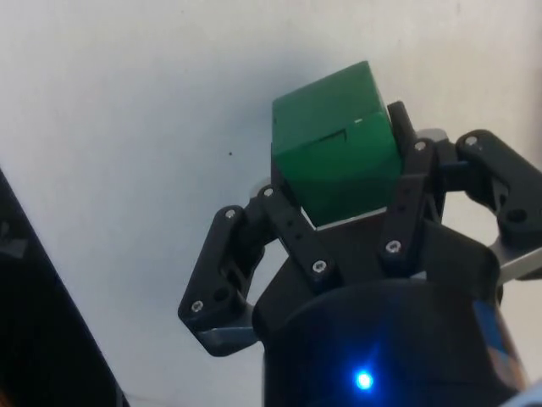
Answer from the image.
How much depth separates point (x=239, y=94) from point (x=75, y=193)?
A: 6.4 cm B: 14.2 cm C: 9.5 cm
A

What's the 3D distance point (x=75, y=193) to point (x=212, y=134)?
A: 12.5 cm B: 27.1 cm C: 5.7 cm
A

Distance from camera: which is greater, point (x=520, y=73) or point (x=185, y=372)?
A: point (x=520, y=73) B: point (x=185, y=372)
B

